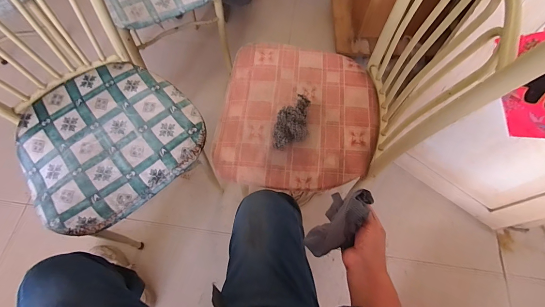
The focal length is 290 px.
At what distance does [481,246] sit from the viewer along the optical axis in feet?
3.23

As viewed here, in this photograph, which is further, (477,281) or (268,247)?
(477,281)

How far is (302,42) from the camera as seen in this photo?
1365mm

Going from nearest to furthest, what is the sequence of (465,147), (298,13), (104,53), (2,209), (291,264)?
(291,264) < (104,53) < (465,147) < (2,209) < (298,13)

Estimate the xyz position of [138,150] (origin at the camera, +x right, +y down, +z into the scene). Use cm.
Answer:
(-29.5, -0.7, 63.7)

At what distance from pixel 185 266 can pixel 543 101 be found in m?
1.02

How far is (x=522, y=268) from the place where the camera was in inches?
36.96

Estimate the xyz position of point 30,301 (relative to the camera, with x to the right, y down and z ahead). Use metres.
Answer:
(-0.391, 0.239, 0.467)

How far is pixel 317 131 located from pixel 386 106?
17.0 centimetres

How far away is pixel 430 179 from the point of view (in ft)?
3.40

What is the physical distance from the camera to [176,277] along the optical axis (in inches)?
36.12

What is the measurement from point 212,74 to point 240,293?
3.224 feet

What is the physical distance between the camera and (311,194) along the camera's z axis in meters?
1.02

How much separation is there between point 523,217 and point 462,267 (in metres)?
0.24

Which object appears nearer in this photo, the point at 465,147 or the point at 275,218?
the point at 275,218

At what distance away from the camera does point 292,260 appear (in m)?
0.54

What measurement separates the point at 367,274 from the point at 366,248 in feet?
0.12

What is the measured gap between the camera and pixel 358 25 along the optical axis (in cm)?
121.2

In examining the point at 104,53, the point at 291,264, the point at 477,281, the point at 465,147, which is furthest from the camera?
the point at 477,281

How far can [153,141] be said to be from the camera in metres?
0.64

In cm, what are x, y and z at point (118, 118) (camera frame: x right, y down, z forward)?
(-35.4, -7.9, 66.4)

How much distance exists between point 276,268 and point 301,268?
51mm
